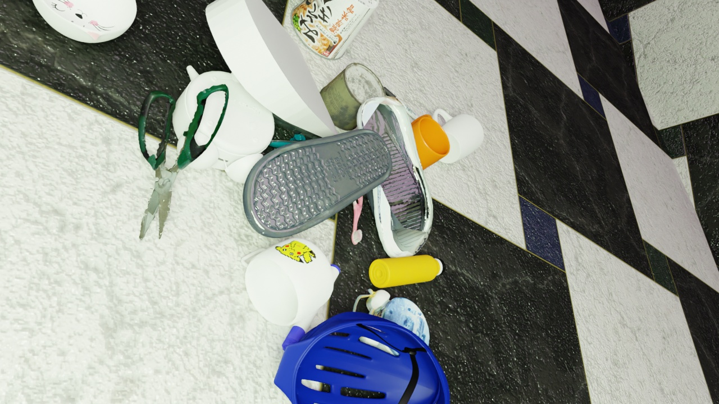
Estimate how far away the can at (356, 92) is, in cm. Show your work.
Opposite edges: (332, 119), (378, 77)
Actual span ≈ 10.6 cm
Apparent span = √((378 - 332)² + (119 - 77)²) = 62 px
Focal length ≈ 520 px
Depth = focal length · actual span / apparent span = 520 · 10.6 / 62 = 88.9 cm
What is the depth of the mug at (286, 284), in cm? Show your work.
Opposite edges: (244, 272), (339, 272)
Actual span ≈ 11.6 cm
Apparent span = 339 - 244 = 95 px
Depth = focal length · actual span / apparent span = 520 · 11.6 / 95 = 63.5 cm
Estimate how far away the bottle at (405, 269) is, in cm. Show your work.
Opposite edges: (368, 274), (443, 267)
Actual span ≈ 11.8 cm
Apparent span = √((443 - 368)² + (274 - 267)²) = 75 px
Depth = focal length · actual span / apparent span = 520 · 11.8 / 75 = 81.8 cm
